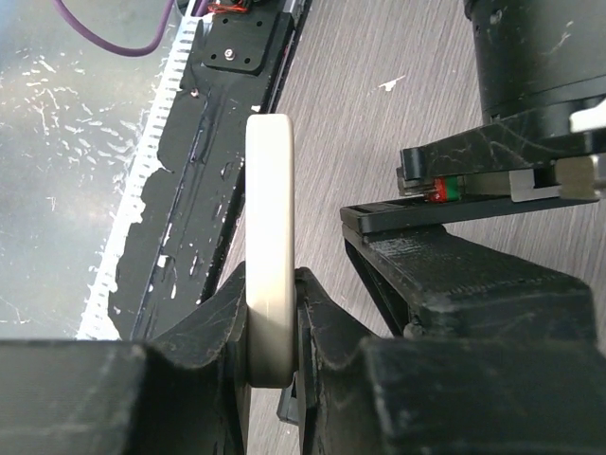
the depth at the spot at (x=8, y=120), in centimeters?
It's 50.3cm away.
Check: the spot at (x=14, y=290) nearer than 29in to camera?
yep
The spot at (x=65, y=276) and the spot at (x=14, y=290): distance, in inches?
About 3.1in apart.
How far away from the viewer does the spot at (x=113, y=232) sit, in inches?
That's 16.8in.
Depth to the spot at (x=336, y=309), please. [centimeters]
About 10.1cm.
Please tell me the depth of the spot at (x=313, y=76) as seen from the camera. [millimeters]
Around 392mm.
